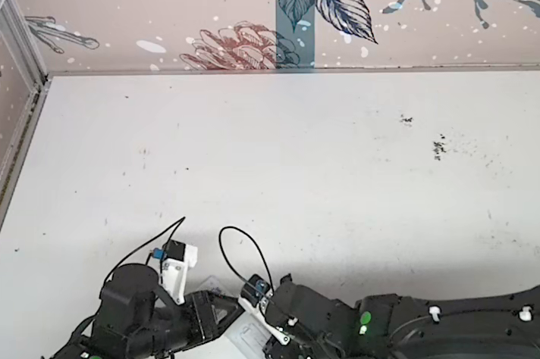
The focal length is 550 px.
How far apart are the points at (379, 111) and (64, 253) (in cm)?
67.6
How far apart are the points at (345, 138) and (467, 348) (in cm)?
62.3
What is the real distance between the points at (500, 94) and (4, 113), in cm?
109.2
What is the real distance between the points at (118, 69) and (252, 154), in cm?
42.4
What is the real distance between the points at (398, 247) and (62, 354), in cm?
57.0
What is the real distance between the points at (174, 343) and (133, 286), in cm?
11.8
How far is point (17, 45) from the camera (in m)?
1.218
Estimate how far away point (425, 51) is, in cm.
126.3
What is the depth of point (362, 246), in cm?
97.3
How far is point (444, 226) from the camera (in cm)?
99.1
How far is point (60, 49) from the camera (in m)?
1.262
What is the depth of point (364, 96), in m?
1.217
